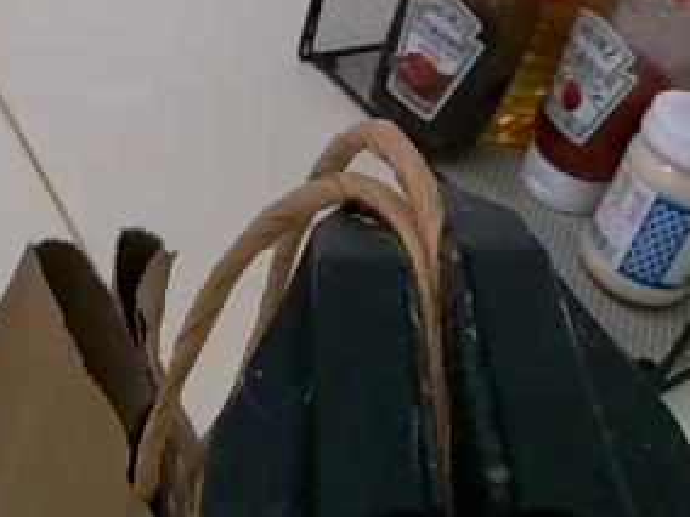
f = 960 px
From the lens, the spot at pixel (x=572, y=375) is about 0.068 m away.
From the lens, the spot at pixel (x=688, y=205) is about 0.465 m away.
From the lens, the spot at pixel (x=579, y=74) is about 0.514 m away.
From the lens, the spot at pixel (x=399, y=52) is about 0.548 m away.
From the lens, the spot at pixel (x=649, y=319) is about 0.503 m away.
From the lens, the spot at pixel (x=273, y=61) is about 0.602 m away.
